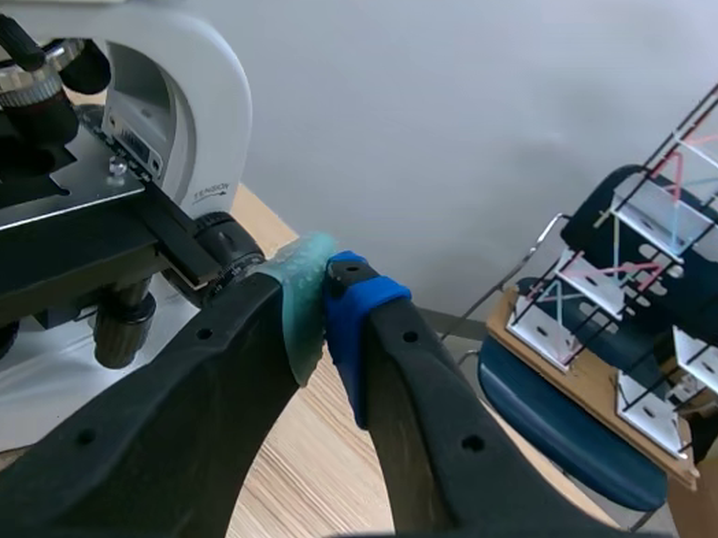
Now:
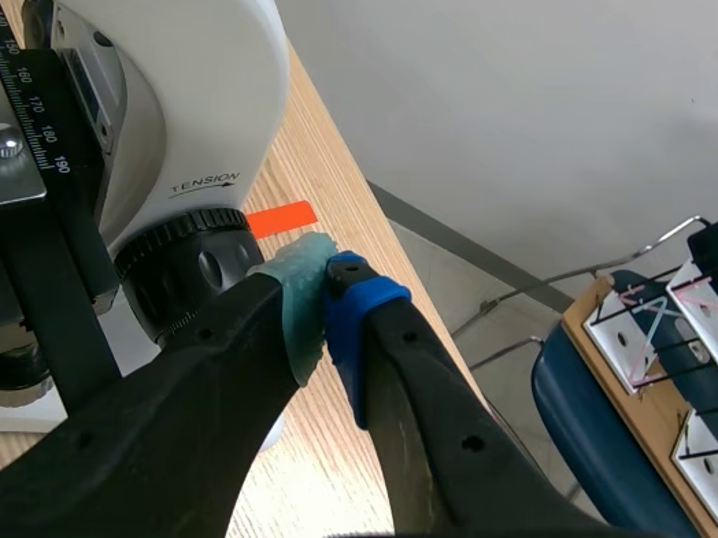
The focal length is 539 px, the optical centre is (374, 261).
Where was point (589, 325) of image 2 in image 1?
[511, 326]
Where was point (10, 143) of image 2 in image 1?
[120, 165]
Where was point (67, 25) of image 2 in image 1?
[118, 115]
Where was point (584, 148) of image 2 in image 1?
[456, 191]
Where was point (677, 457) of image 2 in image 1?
[621, 411]
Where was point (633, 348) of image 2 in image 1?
[553, 335]
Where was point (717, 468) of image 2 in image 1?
[656, 411]
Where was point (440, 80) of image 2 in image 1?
[323, 168]
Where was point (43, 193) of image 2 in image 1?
[143, 188]
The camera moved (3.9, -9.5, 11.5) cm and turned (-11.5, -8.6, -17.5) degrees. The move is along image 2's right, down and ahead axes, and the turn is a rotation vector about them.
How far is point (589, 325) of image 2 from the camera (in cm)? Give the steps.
Same point in image 1: (511, 326)
Lens distortion: small
Without the rotation = (511, 326) rotated by (11.5, 8.6, 17.5) degrees = (587, 272)
Parallax in y = 272 − 325 = -53 px
Pixels from centre = 272 − 261 = 11 px
Depth = (focal length × move down − pixels from centre × move ahead) ÷ parallax = (539 × (-9.5) − 11 × 11.5) ÷ (-53) = (-5120.5 − 126.5) ÷ (-53) = -5247 ÷ (-53) = 99.0 cm
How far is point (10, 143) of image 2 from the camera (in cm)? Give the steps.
Same point in image 1: (120, 165)
Lens distortion: small
Without the rotation = (120, 165) rotated by (11.5, 8.6, 17.5) degrees = (255, -5)
Parallax in x = 255 − 10 = 245 px
Pixels from centre = 255 − 374 = -119 px
Depth = (focal length × move right − pixels from centre × move ahead) ÷ parallax = (539 × 3.9 − (-119) × 11.5) ÷ 245 = (2102.1 − (-1368.5)) ÷ 245 = 3470.6 ÷ 245 = 14.2 cm
